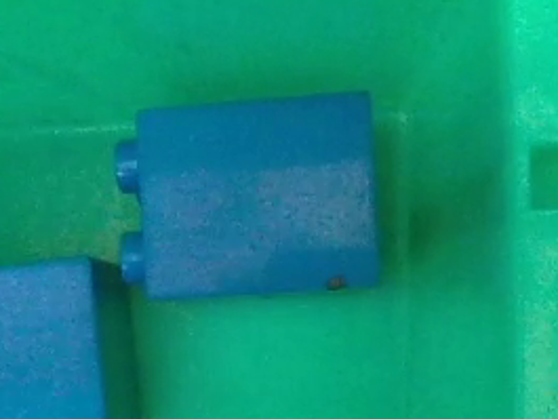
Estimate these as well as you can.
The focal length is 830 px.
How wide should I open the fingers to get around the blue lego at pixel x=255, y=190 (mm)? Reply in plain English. Width-wise, the blue lego at pixel x=255, y=190 comes in at 37 millimeters.
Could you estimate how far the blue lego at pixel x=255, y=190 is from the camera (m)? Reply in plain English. The blue lego at pixel x=255, y=190 has a depth from the camera of 0.134 meters.
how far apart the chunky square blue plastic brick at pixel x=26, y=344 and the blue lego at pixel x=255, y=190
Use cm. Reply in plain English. The real-world distance between the chunky square blue plastic brick at pixel x=26, y=344 and the blue lego at pixel x=255, y=190 is approximately 4.6 centimeters.
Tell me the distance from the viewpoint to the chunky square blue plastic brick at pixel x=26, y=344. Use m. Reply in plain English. Relative to the camera, the chunky square blue plastic brick at pixel x=26, y=344 sits at a depth of 0.139 meters.
